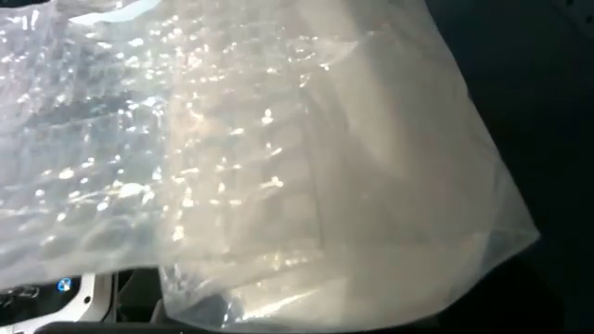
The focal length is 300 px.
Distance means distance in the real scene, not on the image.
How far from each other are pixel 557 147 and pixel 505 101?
45 mm

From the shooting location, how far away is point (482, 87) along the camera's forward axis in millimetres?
228

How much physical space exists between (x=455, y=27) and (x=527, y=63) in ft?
0.208

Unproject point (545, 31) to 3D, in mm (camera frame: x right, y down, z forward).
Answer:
(191, -105, 236)

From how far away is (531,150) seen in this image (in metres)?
0.200

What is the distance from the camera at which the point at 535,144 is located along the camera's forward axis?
20.1cm

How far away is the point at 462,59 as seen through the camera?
0.243 metres

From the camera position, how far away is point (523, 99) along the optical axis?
21.6 cm

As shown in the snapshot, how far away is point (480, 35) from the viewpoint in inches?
9.68

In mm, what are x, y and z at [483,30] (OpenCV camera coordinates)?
(150, -111, 248)

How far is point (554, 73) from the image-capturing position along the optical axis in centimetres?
21.8

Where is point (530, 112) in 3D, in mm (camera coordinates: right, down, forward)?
(160, -37, 211)

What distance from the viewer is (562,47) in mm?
226

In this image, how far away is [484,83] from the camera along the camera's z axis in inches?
9.01

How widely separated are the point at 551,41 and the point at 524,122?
7.7 centimetres

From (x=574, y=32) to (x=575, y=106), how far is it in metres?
0.069
